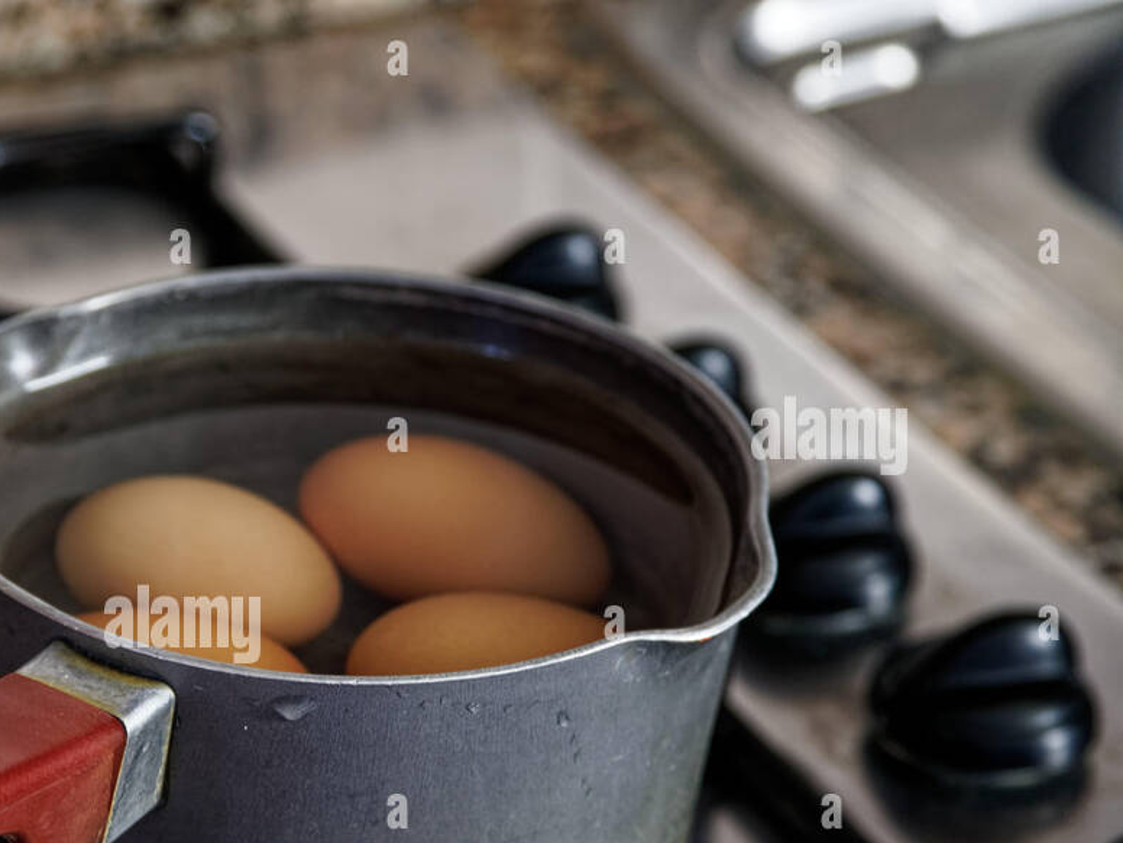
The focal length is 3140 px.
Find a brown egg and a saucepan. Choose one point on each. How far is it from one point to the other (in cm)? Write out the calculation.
Brown egg: pixel (450, 520), depth ≈ 59.2 cm
Saucepan: pixel (213, 758), depth ≈ 50.7 cm
Offset across the image ≈ 6.3 cm
Depth offset = 59.2 - 50.7 = 8.5 cm
Distance = √(offset across the image² + depth offset²) = √(6.3² + 8.5²) = 10.6 cm
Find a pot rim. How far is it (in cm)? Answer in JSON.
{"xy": [388, 281], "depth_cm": 60.5}
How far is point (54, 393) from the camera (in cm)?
59.7
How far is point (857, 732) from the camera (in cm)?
66.9
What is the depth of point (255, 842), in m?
0.516
